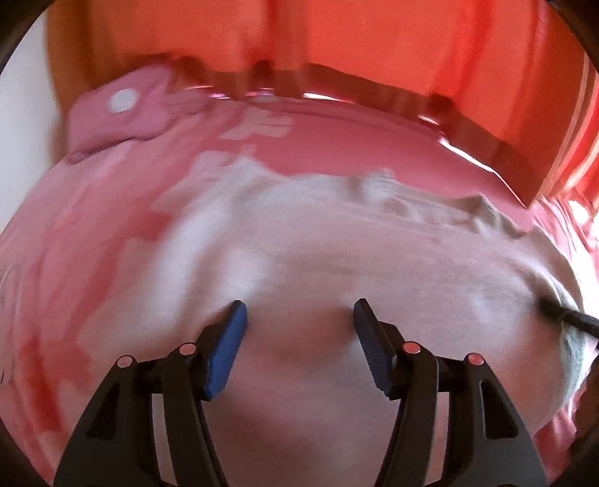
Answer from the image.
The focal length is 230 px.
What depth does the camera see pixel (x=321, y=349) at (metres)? ~0.131 m
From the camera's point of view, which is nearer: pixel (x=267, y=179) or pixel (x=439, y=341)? pixel (x=439, y=341)
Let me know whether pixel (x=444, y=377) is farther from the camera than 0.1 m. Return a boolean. false
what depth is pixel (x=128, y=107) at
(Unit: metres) ~0.242 m
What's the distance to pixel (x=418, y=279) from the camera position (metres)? ~0.160 m
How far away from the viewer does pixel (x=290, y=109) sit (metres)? ~0.350 m
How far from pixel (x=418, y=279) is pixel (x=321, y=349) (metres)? ~0.091 m
